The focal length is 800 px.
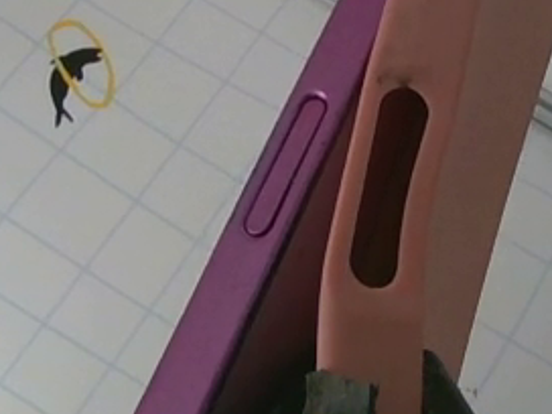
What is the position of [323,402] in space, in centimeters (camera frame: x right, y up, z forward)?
(0.5, -1.8, 7.5)

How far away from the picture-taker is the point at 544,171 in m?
0.86

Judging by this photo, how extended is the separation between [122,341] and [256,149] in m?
0.23

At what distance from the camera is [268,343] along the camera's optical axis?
0.09 m

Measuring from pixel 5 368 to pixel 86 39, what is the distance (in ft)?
1.14

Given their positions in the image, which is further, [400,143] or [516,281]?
[516,281]

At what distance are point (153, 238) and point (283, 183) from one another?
2.479 ft

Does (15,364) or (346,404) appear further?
(15,364)

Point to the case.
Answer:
(479, 23)

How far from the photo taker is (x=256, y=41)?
2.925 ft

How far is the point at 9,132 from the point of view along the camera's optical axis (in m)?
0.85

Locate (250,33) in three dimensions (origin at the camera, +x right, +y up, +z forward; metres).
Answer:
(-0.028, 0.197, 0.894)

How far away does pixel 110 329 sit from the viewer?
80.7 cm

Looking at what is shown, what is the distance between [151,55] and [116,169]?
0.440 feet

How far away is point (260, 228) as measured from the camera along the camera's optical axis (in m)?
0.09

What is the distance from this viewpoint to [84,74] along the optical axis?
87.4 cm

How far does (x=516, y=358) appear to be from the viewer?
81.1 centimetres

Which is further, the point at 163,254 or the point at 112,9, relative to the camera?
the point at 112,9
